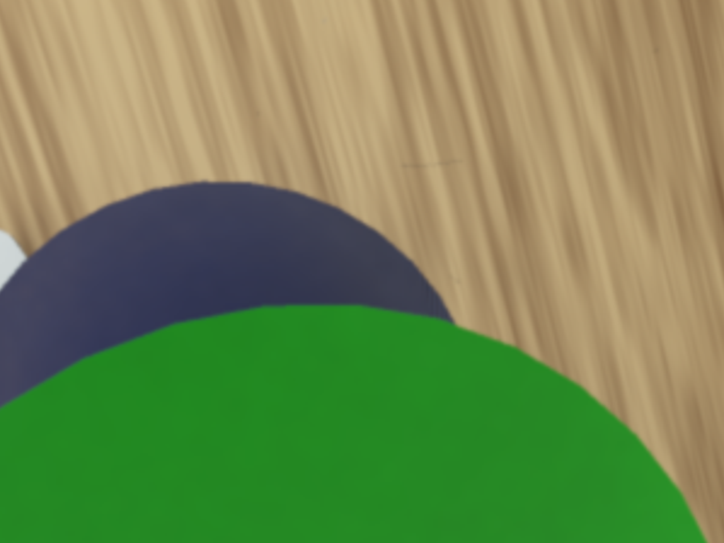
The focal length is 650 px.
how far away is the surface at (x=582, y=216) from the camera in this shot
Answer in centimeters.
Somewhere near 22 cm.

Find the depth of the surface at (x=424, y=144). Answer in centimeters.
Close to 21 cm.

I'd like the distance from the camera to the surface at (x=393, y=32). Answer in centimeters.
21 cm from the camera.

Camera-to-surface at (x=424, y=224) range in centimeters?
Estimated at 21 cm.

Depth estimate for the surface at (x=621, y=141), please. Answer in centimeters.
Its depth is about 22 cm.

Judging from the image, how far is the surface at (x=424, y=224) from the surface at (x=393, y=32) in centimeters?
They're about 6 cm apart.

